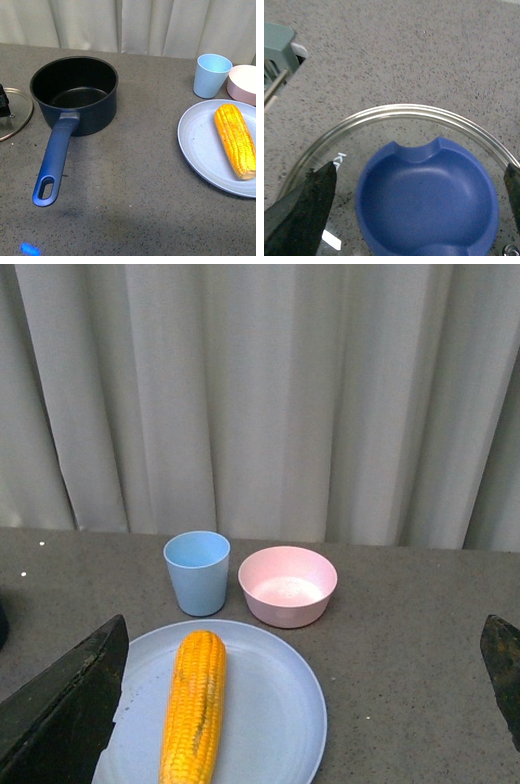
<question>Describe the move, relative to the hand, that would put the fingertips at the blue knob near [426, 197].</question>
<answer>Right: 0.2 cm, down: 0.8 cm, back: 1.0 cm</answer>
